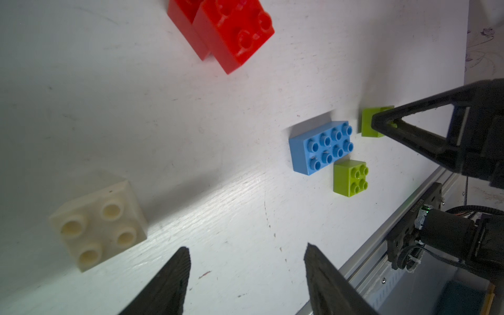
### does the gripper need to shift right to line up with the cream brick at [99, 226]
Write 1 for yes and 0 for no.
0

